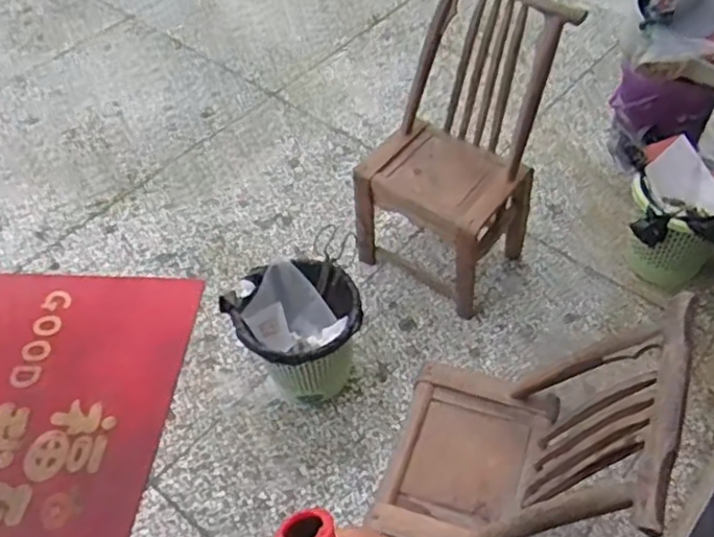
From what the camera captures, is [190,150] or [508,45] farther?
[190,150]

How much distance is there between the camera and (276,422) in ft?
5.56

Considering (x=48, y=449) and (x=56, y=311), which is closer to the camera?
(x=48, y=449)

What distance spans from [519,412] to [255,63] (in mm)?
1826

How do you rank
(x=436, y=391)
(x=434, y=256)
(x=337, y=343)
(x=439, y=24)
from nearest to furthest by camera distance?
(x=436, y=391) → (x=337, y=343) → (x=439, y=24) → (x=434, y=256)

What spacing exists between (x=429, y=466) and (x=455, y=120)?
3.161 feet

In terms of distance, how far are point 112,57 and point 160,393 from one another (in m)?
1.52

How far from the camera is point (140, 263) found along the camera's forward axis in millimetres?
2021

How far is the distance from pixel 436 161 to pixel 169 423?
3.016 feet

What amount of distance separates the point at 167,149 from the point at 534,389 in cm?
154.6

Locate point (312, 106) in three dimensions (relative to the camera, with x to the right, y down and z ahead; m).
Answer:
(-0.153, -0.565, 2.491)

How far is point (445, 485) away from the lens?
4.042 ft

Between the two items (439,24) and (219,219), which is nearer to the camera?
(439,24)

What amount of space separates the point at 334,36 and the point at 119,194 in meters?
1.09

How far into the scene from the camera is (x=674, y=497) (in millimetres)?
1508

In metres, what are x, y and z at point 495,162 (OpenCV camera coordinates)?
(0.352, -0.269, 1.790)

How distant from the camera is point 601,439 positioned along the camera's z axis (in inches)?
40.01

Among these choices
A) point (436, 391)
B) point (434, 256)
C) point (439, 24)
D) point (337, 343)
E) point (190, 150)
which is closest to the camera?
point (436, 391)

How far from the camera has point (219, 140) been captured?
2.38 meters

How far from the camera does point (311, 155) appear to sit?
232.5 cm

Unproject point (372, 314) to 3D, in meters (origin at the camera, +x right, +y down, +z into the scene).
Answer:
(0.042, 0.126, 1.909)

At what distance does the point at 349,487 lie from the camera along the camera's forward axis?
1.58 meters

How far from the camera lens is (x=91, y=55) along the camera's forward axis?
2.72 m
